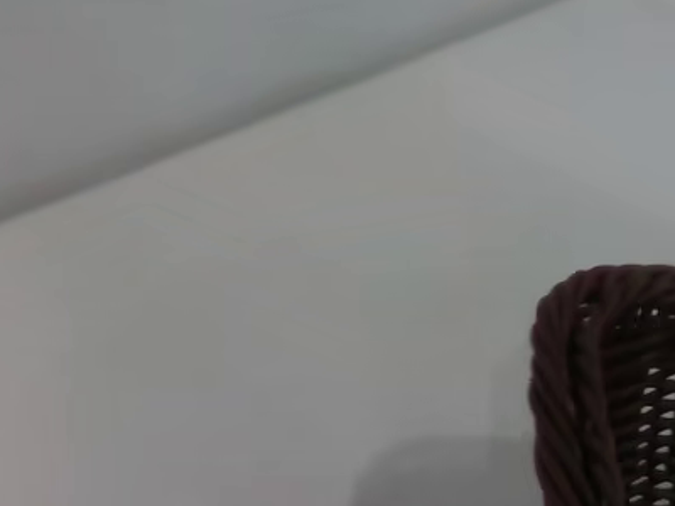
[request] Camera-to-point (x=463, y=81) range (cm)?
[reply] 53.5cm
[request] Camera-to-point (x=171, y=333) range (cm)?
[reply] 37.4cm
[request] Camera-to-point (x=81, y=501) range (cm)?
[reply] 31.6cm
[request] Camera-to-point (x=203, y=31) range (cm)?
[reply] 45.0cm
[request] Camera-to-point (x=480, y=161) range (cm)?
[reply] 48.0cm
